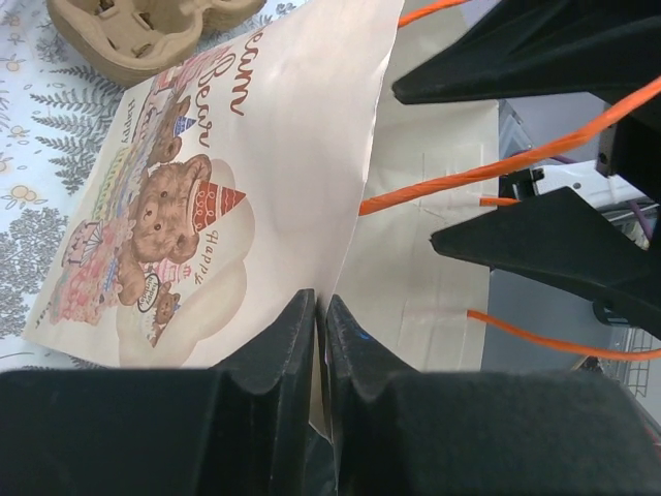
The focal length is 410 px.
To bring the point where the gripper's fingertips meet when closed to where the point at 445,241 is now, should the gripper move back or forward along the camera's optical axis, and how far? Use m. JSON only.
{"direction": "forward", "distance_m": 0.058}

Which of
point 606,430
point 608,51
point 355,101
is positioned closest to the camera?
point 606,430

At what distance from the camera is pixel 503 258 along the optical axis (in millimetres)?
190

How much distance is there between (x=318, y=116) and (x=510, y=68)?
0.211ft

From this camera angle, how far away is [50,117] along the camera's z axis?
343 millimetres

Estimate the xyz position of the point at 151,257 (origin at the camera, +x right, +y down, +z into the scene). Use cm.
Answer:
(-8.3, 0.3, 19.6)

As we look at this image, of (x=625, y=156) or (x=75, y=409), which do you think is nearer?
(x=75, y=409)

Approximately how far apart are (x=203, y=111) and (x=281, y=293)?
10.4cm

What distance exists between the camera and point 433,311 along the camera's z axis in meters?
0.257

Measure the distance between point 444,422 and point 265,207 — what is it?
0.136 meters

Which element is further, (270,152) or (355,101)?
(270,152)

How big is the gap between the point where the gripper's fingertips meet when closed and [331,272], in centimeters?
2.1

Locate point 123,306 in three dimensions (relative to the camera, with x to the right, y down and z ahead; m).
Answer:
(-0.100, 0.027, 0.203)

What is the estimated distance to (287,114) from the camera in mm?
154

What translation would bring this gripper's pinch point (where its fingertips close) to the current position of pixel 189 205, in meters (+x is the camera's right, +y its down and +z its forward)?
(-0.060, -0.039, 0.037)

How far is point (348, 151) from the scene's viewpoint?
0.135 metres

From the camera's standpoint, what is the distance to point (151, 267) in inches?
7.61

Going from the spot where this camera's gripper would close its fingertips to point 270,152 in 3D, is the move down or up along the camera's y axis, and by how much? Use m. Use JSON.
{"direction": "up", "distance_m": 0.057}

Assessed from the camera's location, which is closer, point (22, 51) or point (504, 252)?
point (504, 252)

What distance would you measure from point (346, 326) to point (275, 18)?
48.6 cm

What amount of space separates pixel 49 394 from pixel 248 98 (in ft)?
0.516

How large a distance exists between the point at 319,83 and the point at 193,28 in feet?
0.874

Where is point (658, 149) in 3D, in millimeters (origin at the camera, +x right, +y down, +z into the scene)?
(146, -44, 173)

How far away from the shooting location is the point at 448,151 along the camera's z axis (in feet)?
0.910

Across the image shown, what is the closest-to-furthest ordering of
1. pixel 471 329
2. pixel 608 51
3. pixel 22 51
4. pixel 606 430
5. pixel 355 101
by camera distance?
pixel 606 430
pixel 608 51
pixel 355 101
pixel 471 329
pixel 22 51

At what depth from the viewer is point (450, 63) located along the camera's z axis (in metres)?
0.143

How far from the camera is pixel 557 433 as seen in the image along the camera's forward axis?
0.098 ft
